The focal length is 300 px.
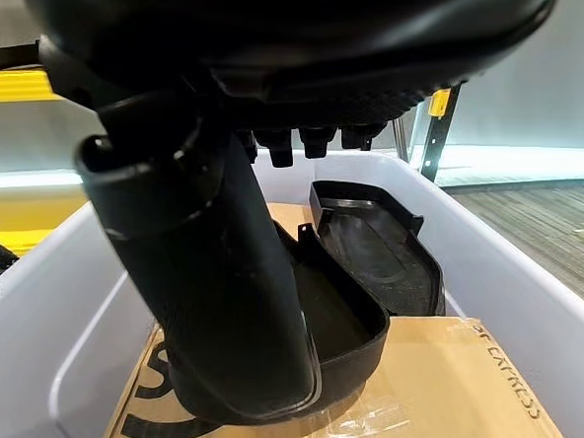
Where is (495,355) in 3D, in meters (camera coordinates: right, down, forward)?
(0.152, 0.102, 0.222)

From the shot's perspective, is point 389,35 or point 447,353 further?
point 447,353

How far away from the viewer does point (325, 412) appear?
18.3 centimetres

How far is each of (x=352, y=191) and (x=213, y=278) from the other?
0.47 metres

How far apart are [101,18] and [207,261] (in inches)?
1.57

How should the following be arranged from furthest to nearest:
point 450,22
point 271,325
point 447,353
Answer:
point 447,353
point 271,325
point 450,22

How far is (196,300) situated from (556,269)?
4.597ft

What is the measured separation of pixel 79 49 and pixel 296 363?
0.08 metres

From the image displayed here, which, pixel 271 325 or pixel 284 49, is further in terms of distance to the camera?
pixel 271 325

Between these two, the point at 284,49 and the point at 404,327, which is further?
the point at 404,327

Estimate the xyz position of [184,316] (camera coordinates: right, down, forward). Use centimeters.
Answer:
(-2.3, 2.0, 6.2)

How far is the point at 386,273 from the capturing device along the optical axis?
354 mm

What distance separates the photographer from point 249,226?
6.1 cm

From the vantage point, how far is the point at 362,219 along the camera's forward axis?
0.47 m

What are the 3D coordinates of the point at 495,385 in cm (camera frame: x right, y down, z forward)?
(13.9, 11.4, 20.2)

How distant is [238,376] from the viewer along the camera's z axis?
0.07m

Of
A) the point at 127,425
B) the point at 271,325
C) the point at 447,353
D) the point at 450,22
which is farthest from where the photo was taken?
the point at 447,353

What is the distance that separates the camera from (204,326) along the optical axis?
0.210 feet

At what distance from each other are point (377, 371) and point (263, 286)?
18.7cm

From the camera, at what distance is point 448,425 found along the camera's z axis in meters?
0.18

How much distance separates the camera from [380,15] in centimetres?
4.4

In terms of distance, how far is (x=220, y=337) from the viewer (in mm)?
67
